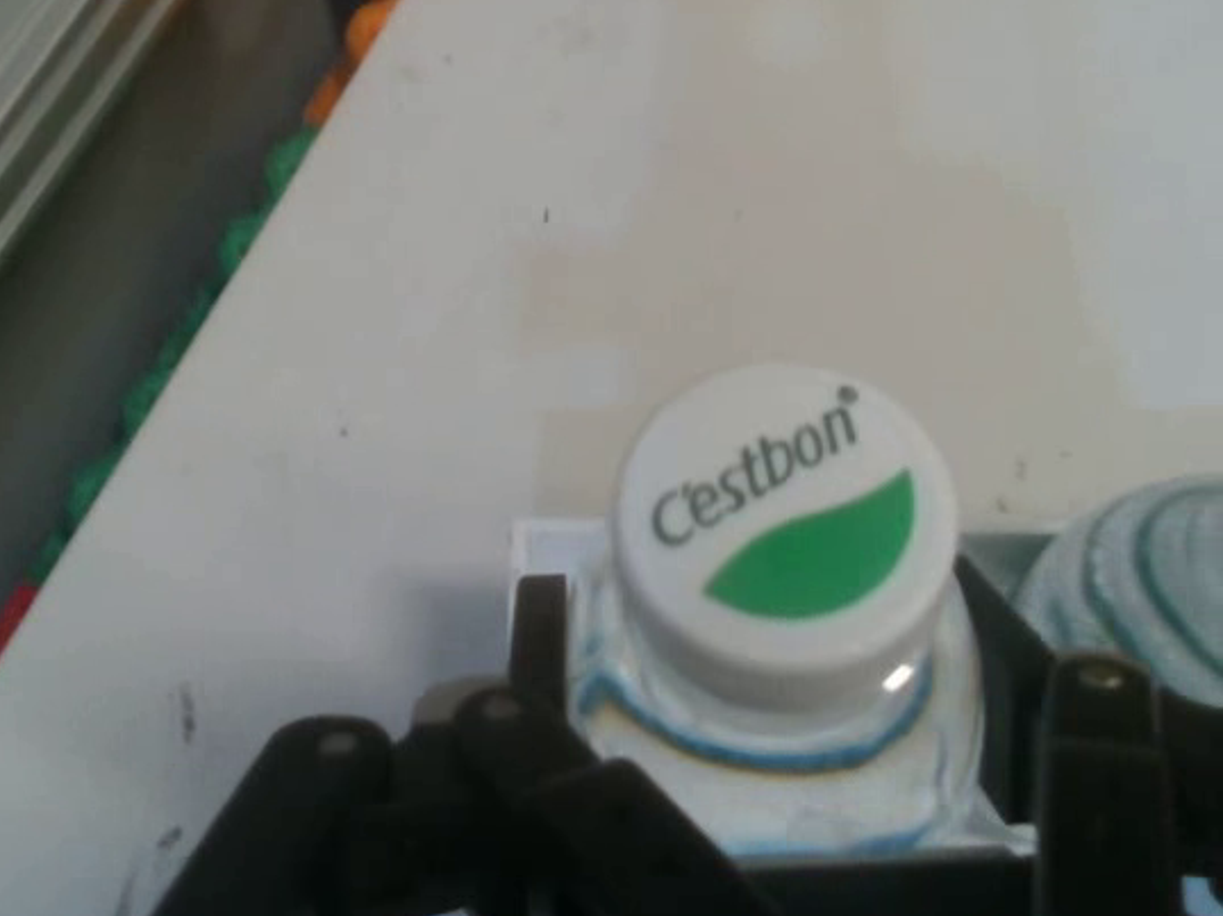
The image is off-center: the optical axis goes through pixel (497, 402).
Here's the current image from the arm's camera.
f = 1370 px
Give the position of the bottle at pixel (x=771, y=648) in the camera frame (x forward, y right, z up), in millimeters.
Answer: (137, 27, -25)
